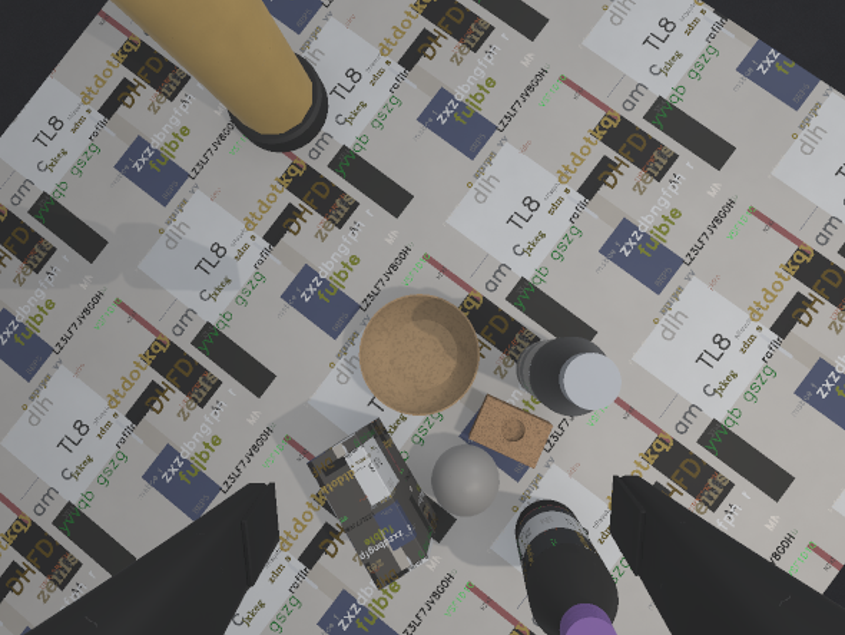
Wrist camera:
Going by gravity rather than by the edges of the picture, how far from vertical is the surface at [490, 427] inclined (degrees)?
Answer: 90°
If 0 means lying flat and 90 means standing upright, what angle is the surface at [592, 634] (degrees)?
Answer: 0°
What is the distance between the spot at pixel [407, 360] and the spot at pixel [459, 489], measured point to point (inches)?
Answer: 4.7 inches
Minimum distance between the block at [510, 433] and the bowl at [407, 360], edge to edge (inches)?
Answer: 0.7 inches
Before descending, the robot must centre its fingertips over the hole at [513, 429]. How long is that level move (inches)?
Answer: 1.9 inches
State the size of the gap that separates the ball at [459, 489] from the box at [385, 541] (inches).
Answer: 0.6 inches
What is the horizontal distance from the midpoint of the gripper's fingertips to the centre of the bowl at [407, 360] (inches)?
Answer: 2.2 inches
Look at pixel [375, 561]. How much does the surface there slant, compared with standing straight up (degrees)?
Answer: 90°
